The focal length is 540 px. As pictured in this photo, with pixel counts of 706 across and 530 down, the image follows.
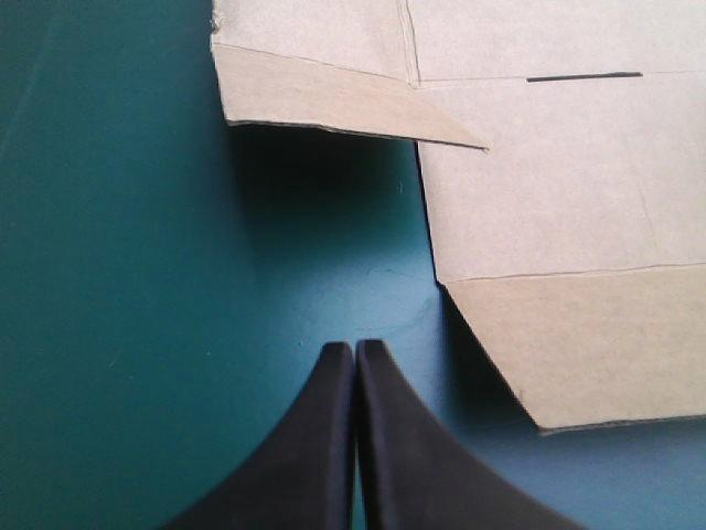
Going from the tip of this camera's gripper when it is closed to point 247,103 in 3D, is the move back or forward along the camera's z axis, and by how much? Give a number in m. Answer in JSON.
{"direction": "forward", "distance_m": 0.060}

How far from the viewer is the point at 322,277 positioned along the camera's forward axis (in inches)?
9.23

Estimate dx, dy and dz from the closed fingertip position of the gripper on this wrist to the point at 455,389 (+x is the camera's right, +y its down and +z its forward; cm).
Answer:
(4.1, 2.9, 9.8)

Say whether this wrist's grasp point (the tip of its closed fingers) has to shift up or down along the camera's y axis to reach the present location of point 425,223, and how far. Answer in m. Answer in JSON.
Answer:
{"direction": "up", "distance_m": 0.038}

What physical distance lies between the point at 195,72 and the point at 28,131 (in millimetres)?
83

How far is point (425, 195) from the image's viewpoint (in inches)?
9.88

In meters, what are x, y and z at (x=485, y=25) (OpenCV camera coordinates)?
(0.073, -0.113, 0.292)

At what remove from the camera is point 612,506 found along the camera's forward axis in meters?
0.203

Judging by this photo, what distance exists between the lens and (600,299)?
225mm

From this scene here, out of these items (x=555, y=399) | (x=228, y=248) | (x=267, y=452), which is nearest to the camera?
(x=267, y=452)

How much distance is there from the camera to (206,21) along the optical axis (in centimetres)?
28.9

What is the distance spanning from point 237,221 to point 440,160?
0.099 metres

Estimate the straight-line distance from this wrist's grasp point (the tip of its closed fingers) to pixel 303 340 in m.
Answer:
0.106

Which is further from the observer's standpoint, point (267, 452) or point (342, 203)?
point (342, 203)

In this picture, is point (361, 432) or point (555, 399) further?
point (555, 399)

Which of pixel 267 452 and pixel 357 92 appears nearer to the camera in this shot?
pixel 267 452

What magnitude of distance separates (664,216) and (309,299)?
165mm

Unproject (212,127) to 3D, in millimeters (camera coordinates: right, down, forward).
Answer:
(-65, -53, 263)

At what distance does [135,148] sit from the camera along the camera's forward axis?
0.258 metres

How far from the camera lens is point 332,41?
284 millimetres

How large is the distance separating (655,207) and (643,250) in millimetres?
24

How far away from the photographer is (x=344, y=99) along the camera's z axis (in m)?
0.212

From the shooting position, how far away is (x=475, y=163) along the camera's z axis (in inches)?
10.16

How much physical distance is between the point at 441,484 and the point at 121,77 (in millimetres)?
265

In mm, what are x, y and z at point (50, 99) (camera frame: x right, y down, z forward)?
(-145, -67, 267)

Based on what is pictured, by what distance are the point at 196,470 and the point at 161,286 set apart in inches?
2.95

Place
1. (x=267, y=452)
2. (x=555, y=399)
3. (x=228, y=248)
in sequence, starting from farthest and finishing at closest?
1. (x=228, y=248)
2. (x=555, y=399)
3. (x=267, y=452)
